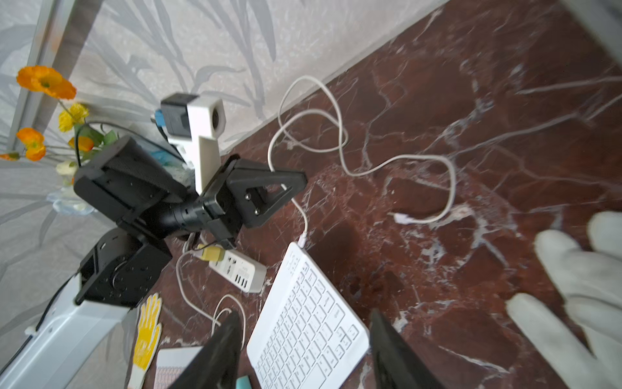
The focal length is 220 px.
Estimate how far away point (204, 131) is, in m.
0.201
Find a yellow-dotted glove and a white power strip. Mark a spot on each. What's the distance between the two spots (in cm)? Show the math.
Yellow-dotted glove: at (150, 330), depth ≈ 63.3 cm
White power strip: at (240, 269), depth ≈ 43.8 cm
Gap across the image ≈ 39.1 cm
Depth gap = 63.3 − 43.8 = 19.5 cm
Straight-line distance = √(gap across the image² + depth gap²) = √(39.1² + 19.5²) = 43.7 cm
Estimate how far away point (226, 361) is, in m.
0.076
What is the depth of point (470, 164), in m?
0.280
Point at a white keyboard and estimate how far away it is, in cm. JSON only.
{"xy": [307, 346], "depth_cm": 28.3}
